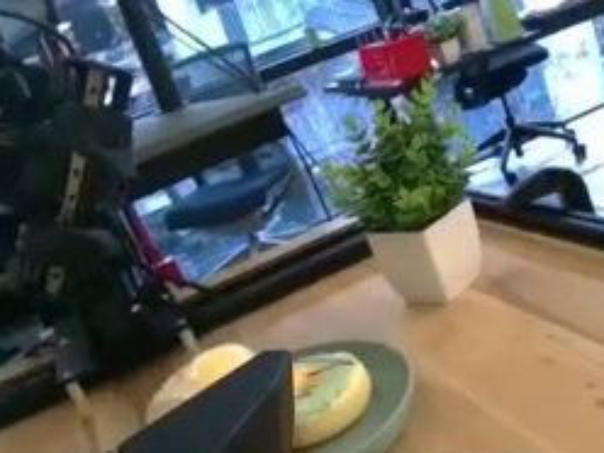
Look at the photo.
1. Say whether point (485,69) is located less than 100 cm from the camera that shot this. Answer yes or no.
No
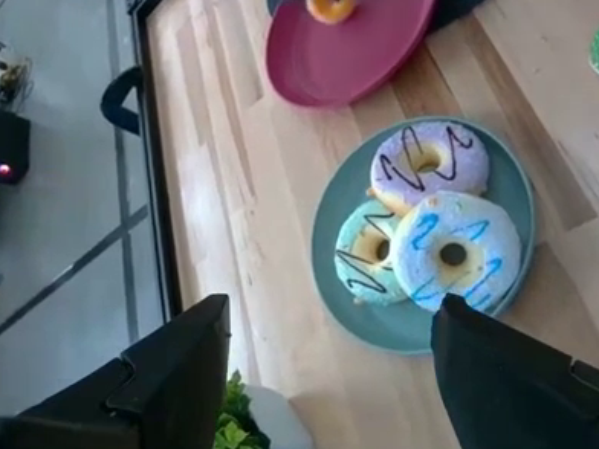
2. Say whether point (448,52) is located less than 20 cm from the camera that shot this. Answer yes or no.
No
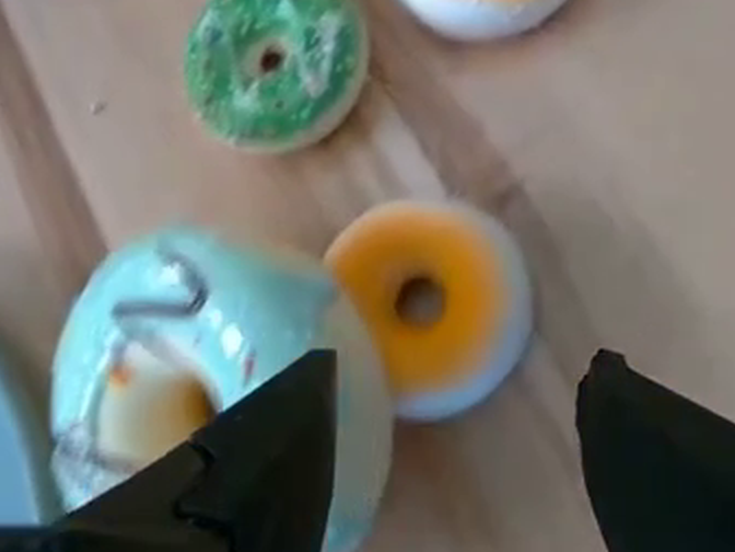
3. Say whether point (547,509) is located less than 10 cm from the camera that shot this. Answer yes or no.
No
